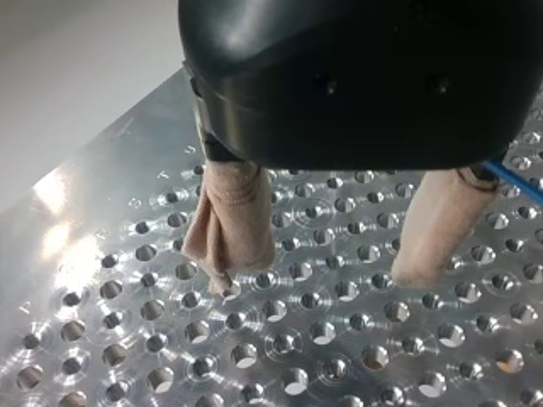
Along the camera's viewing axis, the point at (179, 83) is 12 inches out.
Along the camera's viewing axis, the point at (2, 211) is 9 inches out.
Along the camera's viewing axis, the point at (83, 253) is 9 inches out.
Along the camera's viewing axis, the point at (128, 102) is 11 inches out.
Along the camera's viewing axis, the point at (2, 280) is 8 inches out.
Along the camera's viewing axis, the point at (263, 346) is 7 inches out.
